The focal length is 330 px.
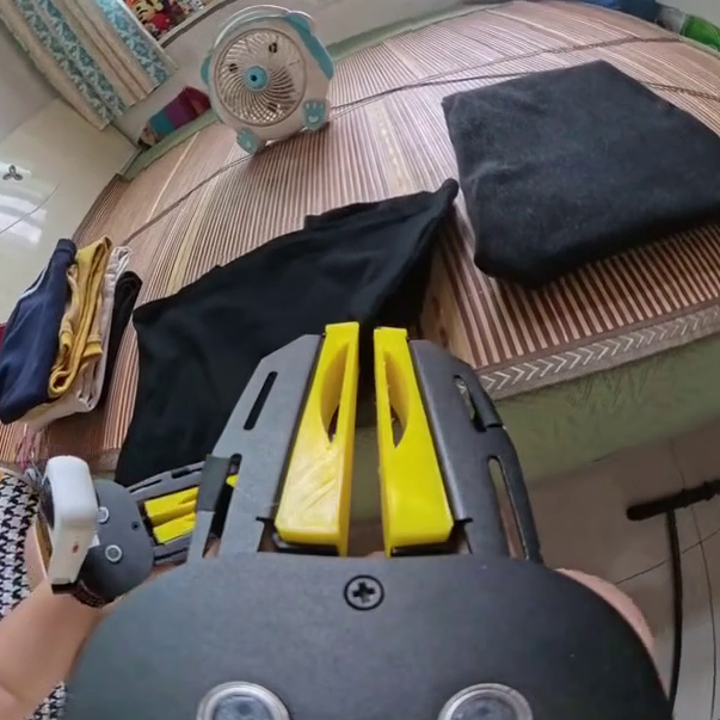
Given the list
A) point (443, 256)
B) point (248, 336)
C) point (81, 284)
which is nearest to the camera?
point (443, 256)

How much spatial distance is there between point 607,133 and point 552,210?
0.181 meters

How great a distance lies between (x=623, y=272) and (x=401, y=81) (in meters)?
0.720

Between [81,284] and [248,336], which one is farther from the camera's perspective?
[81,284]

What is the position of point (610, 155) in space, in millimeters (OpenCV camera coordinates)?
(288, -231, 272)

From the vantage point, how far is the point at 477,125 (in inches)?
14.31

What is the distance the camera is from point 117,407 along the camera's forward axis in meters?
0.504

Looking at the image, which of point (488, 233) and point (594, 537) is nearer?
point (488, 233)

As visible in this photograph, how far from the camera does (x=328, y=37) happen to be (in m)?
1.144

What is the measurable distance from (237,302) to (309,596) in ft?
1.550

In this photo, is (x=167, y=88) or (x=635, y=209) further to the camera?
(x=167, y=88)

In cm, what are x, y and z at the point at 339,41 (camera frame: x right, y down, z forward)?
(-12.1, -152.0, 115.8)

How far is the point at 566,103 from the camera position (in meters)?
0.325

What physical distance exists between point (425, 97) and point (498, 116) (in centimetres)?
27.9

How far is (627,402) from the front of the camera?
0.246 meters

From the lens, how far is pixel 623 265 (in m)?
0.264

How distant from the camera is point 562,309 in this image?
0.278 meters

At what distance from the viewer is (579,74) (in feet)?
1.062

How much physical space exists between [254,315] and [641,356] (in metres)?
0.448

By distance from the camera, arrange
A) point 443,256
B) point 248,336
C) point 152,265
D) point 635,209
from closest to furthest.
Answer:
point 635,209 < point 443,256 < point 248,336 < point 152,265

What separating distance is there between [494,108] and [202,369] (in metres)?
0.558

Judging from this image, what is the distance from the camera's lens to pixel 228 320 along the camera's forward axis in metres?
0.461

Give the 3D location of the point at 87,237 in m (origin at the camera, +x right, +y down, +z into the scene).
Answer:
(-1.195, -0.508, 1.117)
